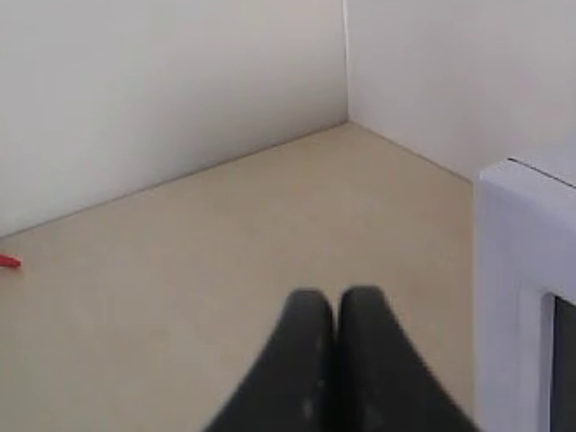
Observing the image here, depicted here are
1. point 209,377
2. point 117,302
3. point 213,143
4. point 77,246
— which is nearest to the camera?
point 209,377

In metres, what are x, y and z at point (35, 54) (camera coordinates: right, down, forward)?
(-0.280, -0.180, 0.961)

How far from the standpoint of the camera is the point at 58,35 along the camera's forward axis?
96.6 cm

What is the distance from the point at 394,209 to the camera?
1.00 metres

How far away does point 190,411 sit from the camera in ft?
2.40

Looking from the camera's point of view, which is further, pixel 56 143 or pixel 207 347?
pixel 56 143

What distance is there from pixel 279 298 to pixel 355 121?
0.44 m

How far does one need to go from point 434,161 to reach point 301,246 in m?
0.26

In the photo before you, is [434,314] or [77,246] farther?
[77,246]

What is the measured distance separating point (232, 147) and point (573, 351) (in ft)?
2.40

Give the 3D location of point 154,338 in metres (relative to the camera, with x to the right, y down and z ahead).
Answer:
(-0.123, 0.112, 0.825)

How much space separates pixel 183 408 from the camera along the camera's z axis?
28.98 inches

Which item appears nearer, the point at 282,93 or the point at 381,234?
the point at 381,234

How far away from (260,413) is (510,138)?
3.026 ft

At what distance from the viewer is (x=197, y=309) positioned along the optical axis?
86.0 centimetres

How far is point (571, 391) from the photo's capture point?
0.49m

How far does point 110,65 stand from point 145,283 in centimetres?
27.4

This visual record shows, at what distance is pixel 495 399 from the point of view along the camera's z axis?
1.802ft

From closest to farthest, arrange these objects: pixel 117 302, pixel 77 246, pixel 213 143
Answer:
pixel 117 302 < pixel 77 246 < pixel 213 143

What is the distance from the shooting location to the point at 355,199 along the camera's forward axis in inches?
40.67

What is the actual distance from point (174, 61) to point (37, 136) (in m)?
0.18

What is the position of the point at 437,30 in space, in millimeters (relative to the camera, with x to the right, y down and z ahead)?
(182, -224, 1016)

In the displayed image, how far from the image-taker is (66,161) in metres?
1.03
